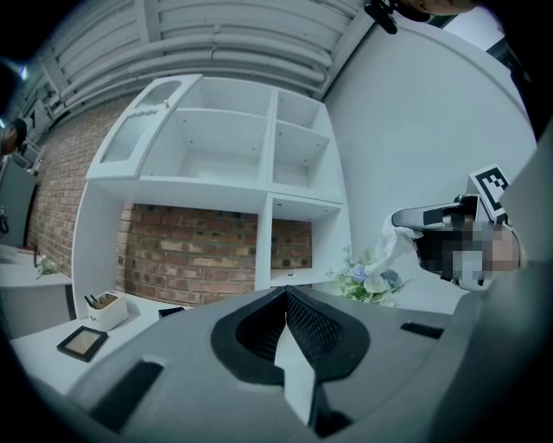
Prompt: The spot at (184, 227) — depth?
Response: 52.6 centimetres

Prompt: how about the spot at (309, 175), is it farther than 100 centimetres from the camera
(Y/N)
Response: N

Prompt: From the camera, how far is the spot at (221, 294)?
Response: 51.5 centimetres

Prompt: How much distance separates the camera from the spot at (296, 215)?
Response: 53.1 centimetres

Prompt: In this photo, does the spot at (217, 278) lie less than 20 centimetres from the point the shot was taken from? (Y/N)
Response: N

